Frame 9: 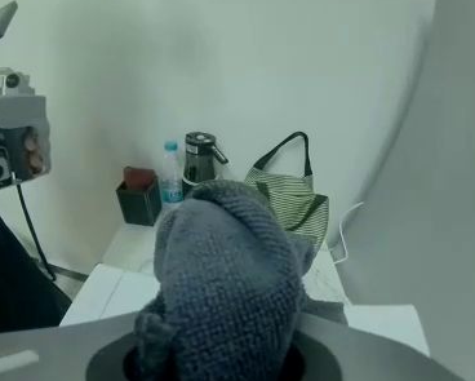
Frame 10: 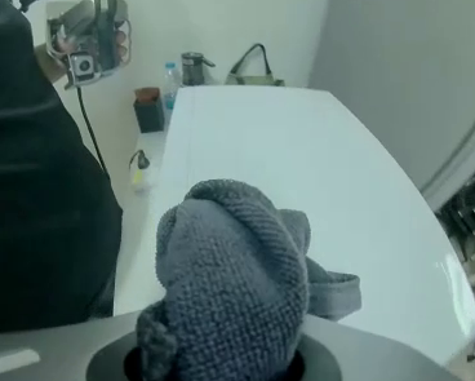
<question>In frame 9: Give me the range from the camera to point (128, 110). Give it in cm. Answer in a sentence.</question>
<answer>Point (128, 110) lies at roughly 42.9 cm from the camera.</answer>
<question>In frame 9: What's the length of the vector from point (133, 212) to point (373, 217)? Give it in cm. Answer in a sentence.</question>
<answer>Measured point to point, point (133, 212) and point (373, 217) are 60.1 cm apart.</answer>
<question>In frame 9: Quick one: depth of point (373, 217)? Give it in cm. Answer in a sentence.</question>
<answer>Point (373, 217) lies at roughly 39.7 cm from the camera.</answer>
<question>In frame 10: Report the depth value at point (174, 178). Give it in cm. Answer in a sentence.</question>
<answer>Point (174, 178) lies at roughly 17.7 cm from the camera.</answer>
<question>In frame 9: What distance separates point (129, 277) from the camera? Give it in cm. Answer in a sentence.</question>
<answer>The distance between the lens and point (129, 277) is 13.6 cm.</answer>
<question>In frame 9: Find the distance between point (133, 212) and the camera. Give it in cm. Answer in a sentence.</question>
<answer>The camera sees point (133, 212) at a depth of 48.7 cm.</answer>
